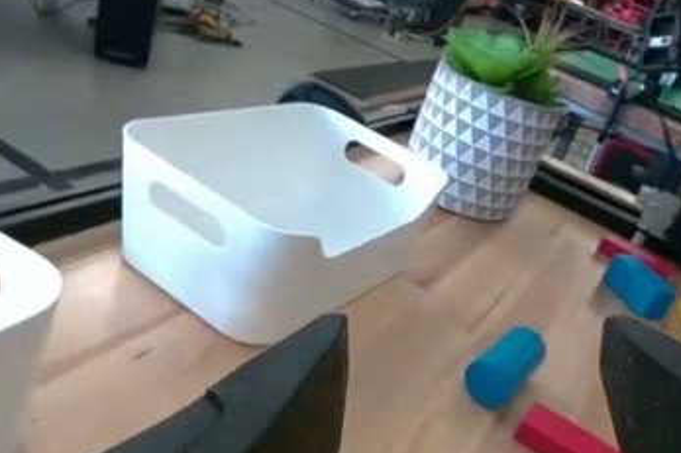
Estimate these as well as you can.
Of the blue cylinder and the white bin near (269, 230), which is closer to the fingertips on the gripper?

white bin

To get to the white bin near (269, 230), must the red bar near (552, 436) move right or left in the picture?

left

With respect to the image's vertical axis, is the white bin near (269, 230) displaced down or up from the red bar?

up

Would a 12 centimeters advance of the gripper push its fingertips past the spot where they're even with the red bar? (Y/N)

N

